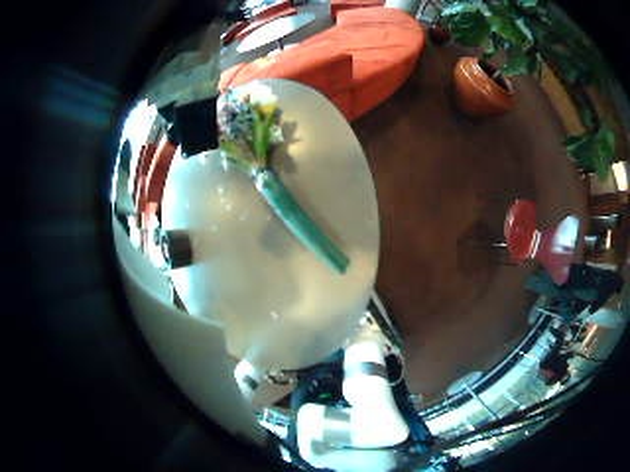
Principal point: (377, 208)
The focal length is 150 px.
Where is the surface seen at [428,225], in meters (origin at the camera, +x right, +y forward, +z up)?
(0.389, 1.121, -0.136)

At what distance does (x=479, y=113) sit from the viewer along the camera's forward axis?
3.437 ft

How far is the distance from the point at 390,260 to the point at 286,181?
0.96 m

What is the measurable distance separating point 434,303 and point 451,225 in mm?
699

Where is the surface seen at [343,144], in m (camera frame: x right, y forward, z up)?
(-0.074, 0.293, 0.134)

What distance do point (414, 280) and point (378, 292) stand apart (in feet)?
0.96

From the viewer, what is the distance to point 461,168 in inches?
47.14

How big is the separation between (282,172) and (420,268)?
3.680ft

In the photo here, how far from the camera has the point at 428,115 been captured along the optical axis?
3.923ft

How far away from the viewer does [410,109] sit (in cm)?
117.8

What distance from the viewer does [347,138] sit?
29.5 cm

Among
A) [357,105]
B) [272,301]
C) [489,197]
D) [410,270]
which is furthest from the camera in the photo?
[489,197]

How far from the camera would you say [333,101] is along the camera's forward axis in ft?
2.34

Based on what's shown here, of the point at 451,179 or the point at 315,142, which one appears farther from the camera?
the point at 451,179

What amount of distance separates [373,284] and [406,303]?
102.2 cm

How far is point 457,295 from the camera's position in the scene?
1115mm

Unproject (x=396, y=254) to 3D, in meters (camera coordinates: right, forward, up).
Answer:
(0.136, 1.077, -0.353)

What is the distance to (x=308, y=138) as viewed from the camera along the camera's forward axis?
285 mm

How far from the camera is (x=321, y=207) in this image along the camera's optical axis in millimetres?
281

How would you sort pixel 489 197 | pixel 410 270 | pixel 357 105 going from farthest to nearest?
pixel 489 197 → pixel 410 270 → pixel 357 105

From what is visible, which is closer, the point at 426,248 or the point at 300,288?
the point at 300,288

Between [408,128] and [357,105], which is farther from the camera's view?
[408,128]

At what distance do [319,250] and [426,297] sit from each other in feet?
3.88
